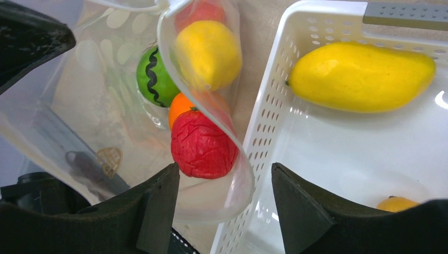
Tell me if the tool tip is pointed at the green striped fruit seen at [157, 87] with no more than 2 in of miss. No
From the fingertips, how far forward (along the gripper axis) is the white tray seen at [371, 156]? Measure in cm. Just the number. 6.2
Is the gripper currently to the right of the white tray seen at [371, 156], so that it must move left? No
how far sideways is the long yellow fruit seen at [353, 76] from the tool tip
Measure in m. right by 0.113
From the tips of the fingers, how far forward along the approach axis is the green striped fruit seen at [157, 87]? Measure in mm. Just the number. 146
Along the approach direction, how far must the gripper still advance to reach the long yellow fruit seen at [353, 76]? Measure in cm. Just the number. 9.0
